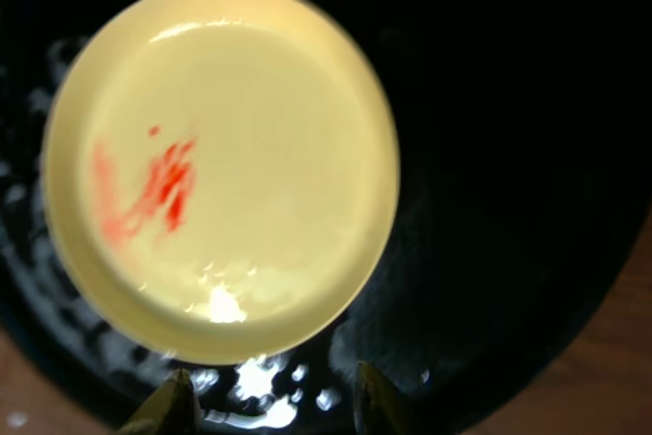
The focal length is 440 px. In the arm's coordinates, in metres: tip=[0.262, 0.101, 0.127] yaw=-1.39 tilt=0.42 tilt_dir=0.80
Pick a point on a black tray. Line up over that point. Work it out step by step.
Black tray: at (536, 203)
Spot straight below the gripper: (328, 289)
Offset right in the picture ≈ 0.092 m
Offset up in the picture ≈ 0.043 m
Picture right, in the arm's axes = (cos(yaw), sin(yaw)) = (cos(-1.39), sin(-1.39)) = (0.180, -0.984)
Picture up, in the arm's axes = (-sin(yaw), cos(yaw)) = (0.984, 0.180)
Move = offset right · picture right + offset up · picture up = 0.092 · (0.180, -0.984) + 0.043 · (0.984, 0.180) = (0.059, -0.083) m
New position = tip + move = (0.262, 0.101) + (0.059, -0.083) = (0.321, 0.018) m
Distance to move = √(0.059² + (-0.083)²) = 0.102 m
Already lined up (within 0.02 m)? 0.102 ≥ 0.02, so no
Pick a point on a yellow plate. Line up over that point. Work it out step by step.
Yellow plate: at (238, 149)
Spot straight below the gripper: (328, 289)
Offset right in the picture ≈ -0.047 m
Offset up in the picture ≈ 0.070 m
Picture right, in the arm's axes = (cos(yaw), sin(yaw)) = (cos(-1.39), sin(-1.39)) = (0.180, -0.984)
Picture up, in the arm's axes = (-sin(yaw), cos(yaw)) = (0.984, 0.180)
Move = offset right · picture right + offset up · picture up = -0.047 · (0.180, -0.984) + 0.070 · (0.984, 0.180) = (0.060, 0.059) m
New position = tip + move = (0.262, 0.101) + (0.060, 0.059) = (0.322, 0.160) m
Distance to move = √(0.060² + 0.059²) = 0.084 m
Already lined up (within 0.02 m)? 0.084 ≥ 0.02, so no
